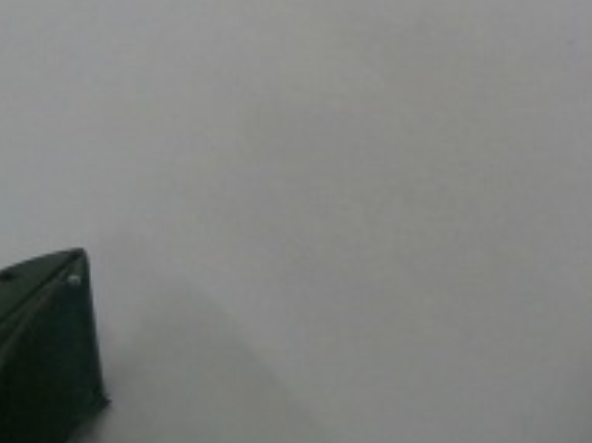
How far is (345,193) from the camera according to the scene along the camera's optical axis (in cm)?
12.9

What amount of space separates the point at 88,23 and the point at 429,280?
0.091 meters

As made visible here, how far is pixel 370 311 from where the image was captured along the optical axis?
11.9cm

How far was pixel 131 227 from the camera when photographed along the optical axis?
0.129 meters

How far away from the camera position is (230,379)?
0.117 meters

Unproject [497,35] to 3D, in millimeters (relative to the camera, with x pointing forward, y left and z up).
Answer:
(140, -43, 39)

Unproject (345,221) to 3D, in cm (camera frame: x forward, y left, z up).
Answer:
(12.6, -1.0, 0.0)

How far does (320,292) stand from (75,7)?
8.4cm

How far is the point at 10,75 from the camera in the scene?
0.145m

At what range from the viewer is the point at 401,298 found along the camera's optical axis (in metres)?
0.120

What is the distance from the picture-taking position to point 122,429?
11.5 cm

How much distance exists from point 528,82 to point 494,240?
36mm

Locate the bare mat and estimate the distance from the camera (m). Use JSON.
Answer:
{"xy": [388, 100], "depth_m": 0.136}

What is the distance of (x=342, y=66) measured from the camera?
140mm

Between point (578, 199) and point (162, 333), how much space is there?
0.081 metres
